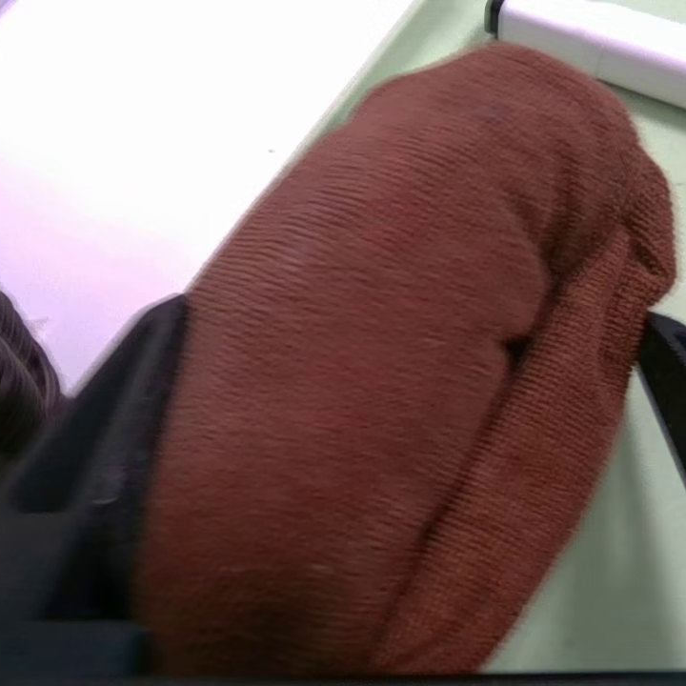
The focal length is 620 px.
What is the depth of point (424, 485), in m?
0.093
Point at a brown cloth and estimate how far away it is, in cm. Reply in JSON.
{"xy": [424, 293], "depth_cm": 9.5}
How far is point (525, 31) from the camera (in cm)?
16.9
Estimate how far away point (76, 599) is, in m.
0.069
